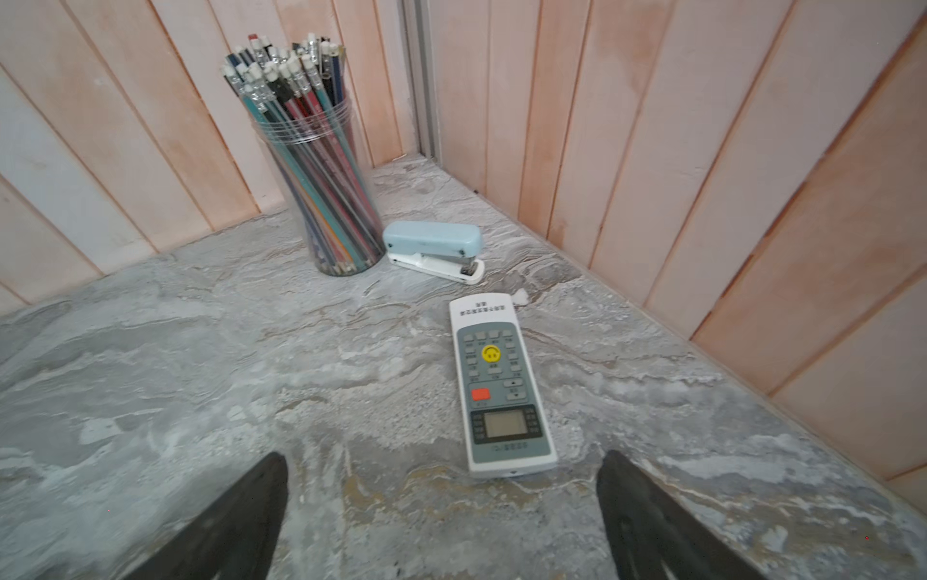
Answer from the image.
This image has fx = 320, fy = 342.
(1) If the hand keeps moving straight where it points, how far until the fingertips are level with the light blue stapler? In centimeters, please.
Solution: 22.6
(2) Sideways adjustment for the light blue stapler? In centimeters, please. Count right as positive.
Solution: -0.7
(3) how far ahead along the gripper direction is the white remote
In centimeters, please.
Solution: 11.3
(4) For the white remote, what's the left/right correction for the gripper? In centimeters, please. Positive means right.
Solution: 4.4
